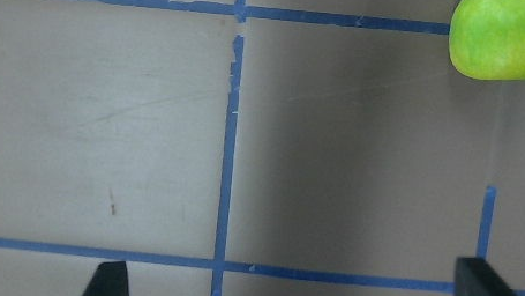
> For alignment with the lime green apple, how much vertical motion in the tool frame does the gripper need? Roughly is fine. Say it as you would aloud.
Up: six centimetres.
> Can you tell how far the lime green apple is from the camera? Roughly is fine. Say it as you would aloud.
Forty centimetres.
> How much left-right adjustment before the fingers are lined up with the lime green apple? Roughly is fine. Say it as you would aloud.
Right: eighteen centimetres.
